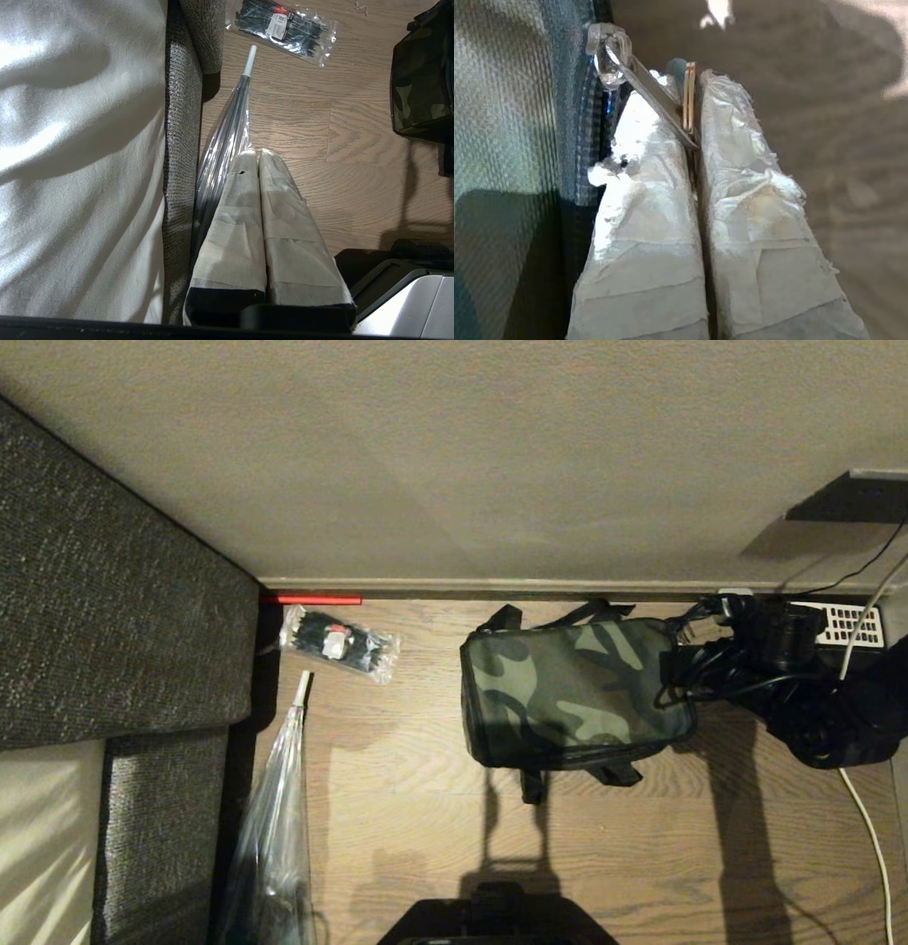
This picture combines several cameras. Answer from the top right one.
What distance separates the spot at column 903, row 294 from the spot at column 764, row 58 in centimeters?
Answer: ~15.6 centimetres
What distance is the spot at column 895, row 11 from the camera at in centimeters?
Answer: ~26.4 centimetres
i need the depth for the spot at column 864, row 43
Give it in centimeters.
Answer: ~27.0 centimetres
